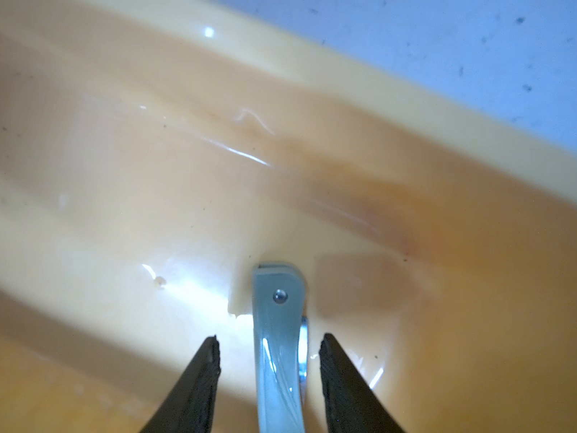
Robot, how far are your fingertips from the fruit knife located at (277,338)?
0.006 m

